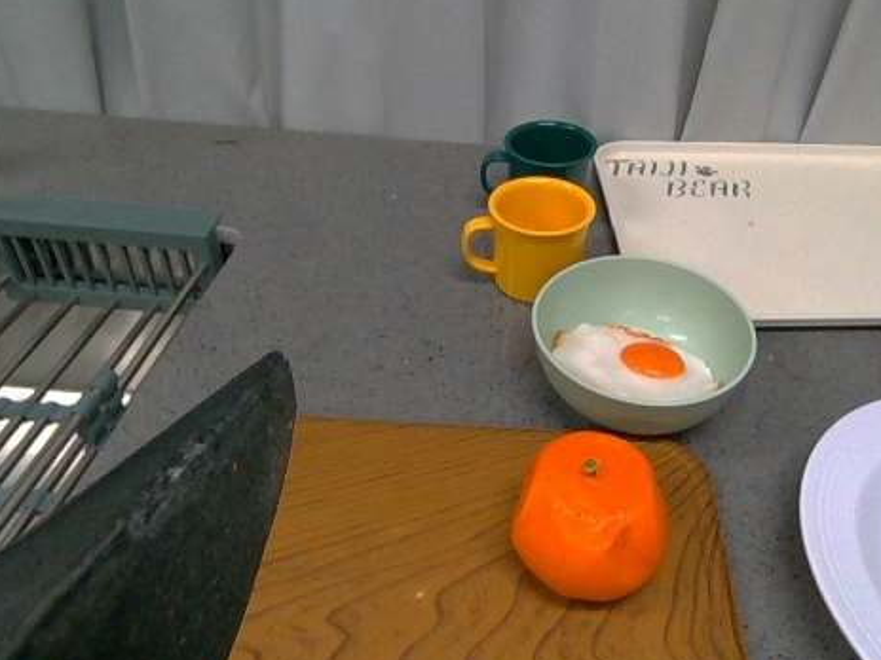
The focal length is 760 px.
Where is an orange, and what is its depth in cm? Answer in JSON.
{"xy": [587, 530], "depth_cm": 32.7}
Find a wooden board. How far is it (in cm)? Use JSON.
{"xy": [393, 581], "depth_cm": 35.9}
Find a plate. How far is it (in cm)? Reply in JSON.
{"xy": [824, 236], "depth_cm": 64.9}
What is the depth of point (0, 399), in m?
0.53
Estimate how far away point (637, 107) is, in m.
0.74
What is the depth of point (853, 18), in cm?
67.5
